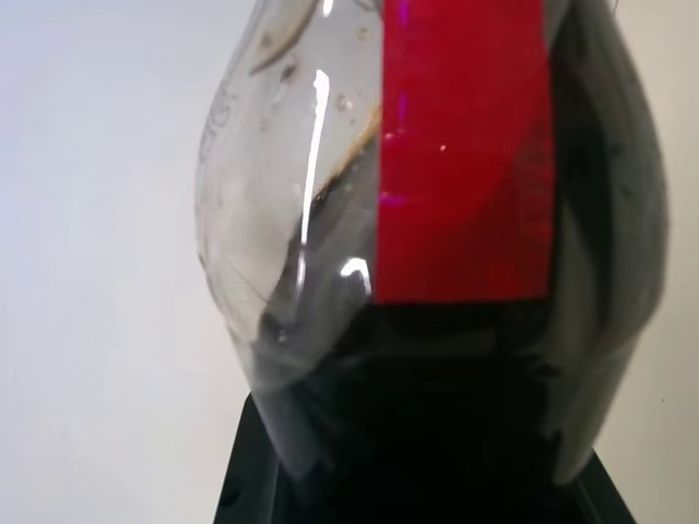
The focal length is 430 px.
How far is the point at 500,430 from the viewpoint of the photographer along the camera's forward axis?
6.8cm

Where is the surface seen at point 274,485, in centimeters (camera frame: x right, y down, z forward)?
(-1.2, 3.4, 6.6)

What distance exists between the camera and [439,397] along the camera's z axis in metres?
0.07

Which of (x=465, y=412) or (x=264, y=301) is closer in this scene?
(x=465, y=412)

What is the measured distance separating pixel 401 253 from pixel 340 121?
0.09 metres

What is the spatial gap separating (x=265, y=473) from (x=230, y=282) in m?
0.18

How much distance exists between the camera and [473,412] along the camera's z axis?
6.8cm

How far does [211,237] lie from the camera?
0.823 feet

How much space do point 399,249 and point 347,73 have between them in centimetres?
10.8

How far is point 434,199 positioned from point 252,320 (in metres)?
0.10

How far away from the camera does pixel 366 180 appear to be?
180 mm

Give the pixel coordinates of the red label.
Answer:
[464, 164]

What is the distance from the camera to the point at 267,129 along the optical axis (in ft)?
0.78

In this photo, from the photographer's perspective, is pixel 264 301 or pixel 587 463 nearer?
pixel 587 463

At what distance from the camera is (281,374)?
0.17m

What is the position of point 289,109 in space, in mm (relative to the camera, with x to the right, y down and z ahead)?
(-34, -85, 235)

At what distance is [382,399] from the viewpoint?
0.214 ft
